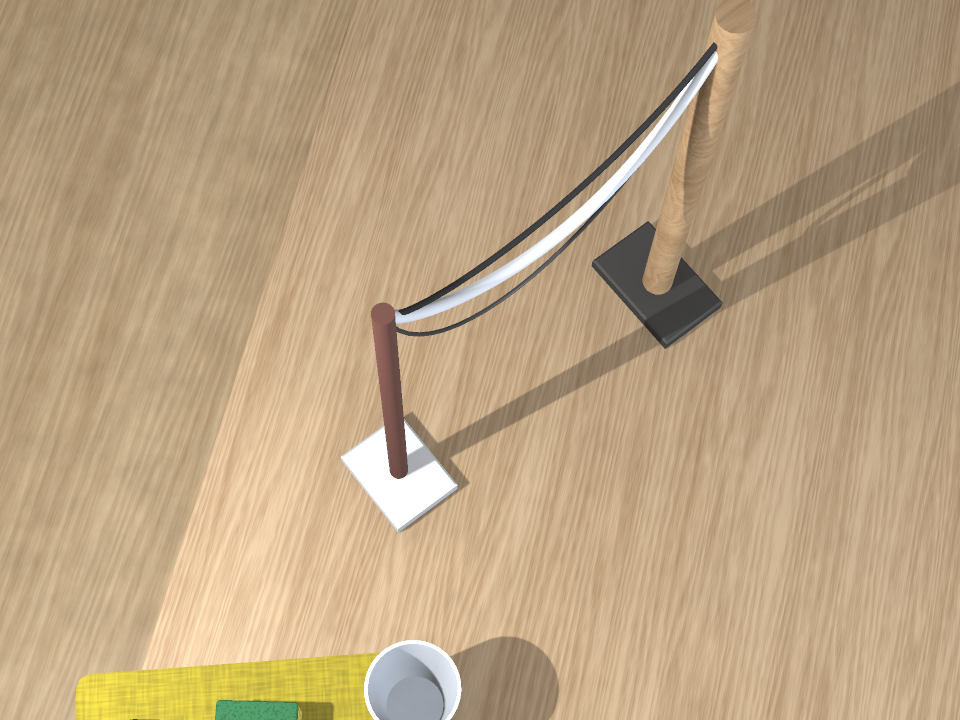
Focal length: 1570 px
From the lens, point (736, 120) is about 4.9 feet away.
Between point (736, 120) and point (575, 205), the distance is 0.6 feet.
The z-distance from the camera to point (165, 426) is 7.3 feet.
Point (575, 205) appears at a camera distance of 4.8 feet.
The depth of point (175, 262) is 7.6 feet.
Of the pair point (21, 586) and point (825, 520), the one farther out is point (21, 586).
